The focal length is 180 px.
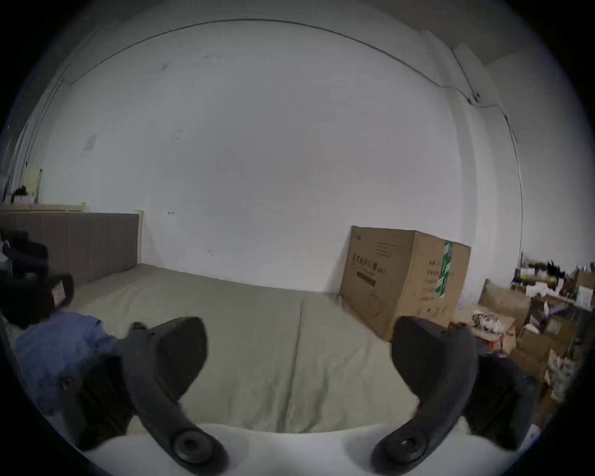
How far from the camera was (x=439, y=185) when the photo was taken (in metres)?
1.262

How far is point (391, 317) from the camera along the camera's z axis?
0.643 metres

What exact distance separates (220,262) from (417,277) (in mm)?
1116

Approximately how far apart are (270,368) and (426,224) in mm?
1551

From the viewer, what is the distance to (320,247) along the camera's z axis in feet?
3.860

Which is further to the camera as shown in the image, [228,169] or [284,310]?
[228,169]

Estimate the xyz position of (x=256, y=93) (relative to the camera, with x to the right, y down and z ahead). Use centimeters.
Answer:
(-30.7, -107.6, 99.5)

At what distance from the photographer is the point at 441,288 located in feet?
2.137

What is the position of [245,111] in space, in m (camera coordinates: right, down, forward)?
(-0.370, -0.899, 1.003)

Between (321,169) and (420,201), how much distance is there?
0.901m

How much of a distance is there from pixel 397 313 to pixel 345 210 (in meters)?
0.752

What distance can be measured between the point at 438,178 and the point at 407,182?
459mm

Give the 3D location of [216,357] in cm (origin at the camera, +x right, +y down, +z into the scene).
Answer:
(-24.4, 35.6, 41.3)

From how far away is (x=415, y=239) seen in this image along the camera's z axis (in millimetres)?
607

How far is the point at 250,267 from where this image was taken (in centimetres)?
111.4

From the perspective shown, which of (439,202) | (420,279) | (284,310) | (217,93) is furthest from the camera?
(439,202)

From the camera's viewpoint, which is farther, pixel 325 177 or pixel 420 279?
pixel 325 177

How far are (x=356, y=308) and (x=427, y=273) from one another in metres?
0.464

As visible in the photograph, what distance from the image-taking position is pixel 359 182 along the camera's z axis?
116.3 centimetres

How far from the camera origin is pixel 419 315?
646mm

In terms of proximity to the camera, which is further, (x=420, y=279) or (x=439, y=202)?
(x=439, y=202)

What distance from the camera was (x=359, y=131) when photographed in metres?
1.125

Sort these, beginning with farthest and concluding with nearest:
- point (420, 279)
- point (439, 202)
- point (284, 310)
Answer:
point (439, 202), point (284, 310), point (420, 279)
